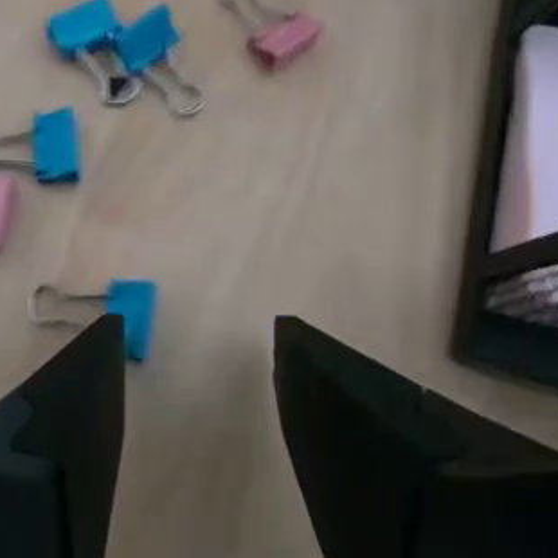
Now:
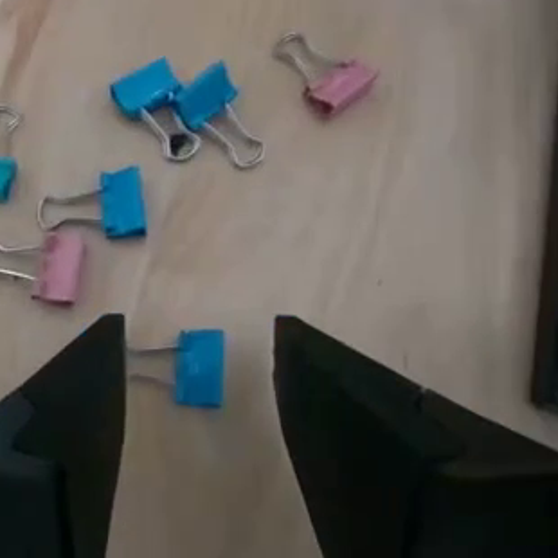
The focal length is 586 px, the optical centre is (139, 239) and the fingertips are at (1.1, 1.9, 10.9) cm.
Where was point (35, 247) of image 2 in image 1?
out of view
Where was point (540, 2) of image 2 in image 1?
out of view
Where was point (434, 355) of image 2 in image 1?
[363, 312]
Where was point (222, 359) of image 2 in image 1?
[151, 311]
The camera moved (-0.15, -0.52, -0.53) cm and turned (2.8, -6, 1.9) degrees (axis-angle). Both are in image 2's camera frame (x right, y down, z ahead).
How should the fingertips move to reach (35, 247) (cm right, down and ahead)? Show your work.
In image 1: out of view, so can't triangulate
Depth: about 13.2 cm
Right of the camera = (x - centre x) * depth / focal length = (35 - 139) * 13.2 / 586 = -2.3 cm
Down from the camera = (y - centre y) * depth / focal length = (247 - 239) * 13.2 / 586 = 0.2 cm
From the fingertips = (right, down, depth) - fingertips = (-2.3, 0.2, 13.2) - (1.1, 1.9, 10.9) = (-3.4, -1.7, 2.3) cm
Is that point where the fingertips would close? no
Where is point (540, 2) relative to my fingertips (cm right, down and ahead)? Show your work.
In image 1: out of view, so can't triangulate
Depth: about 15.2 cm
Right of the camera: about 10.6 cm
Down from the camera: about -6.2 cm
From the fingertips = (right, down, depth) - fingertips = (10.6, -6.2, 15.2) - (1.1, 1.9, 10.9) = (9.5, -8.1, 4.3) cm
Is that point where the fingertips would close? no
